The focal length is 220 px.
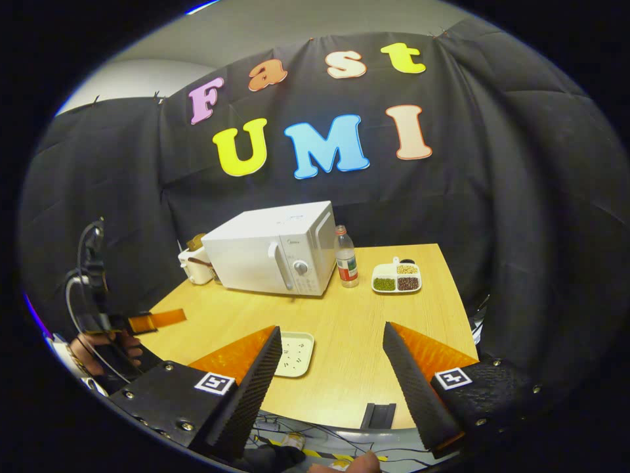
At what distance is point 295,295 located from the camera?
0.658 metres

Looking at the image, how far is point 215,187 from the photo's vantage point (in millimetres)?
963

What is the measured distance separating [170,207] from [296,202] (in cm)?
86.5

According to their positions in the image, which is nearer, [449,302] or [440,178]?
[449,302]

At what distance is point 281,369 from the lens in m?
0.388

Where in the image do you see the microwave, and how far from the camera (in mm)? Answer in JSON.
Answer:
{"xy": [272, 256], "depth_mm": 561}

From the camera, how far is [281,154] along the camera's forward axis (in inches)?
32.61

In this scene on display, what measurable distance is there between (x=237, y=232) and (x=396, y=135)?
71.6 cm

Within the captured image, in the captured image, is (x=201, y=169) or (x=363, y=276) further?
(x=201, y=169)

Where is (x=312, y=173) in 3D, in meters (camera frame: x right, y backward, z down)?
(-0.015, -0.835, -0.298)

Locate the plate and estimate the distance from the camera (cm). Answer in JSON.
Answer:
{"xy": [295, 353], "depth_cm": 42.9}

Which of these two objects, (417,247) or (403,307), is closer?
(403,307)

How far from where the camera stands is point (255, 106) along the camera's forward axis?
75.1 cm

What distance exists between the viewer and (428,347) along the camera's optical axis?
94 millimetres

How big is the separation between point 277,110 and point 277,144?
18.4 centimetres

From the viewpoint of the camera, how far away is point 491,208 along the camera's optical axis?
0.668 metres

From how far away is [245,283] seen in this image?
696 millimetres

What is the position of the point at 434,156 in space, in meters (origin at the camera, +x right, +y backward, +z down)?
(0.473, -0.684, -0.369)

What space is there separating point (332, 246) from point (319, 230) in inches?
5.31
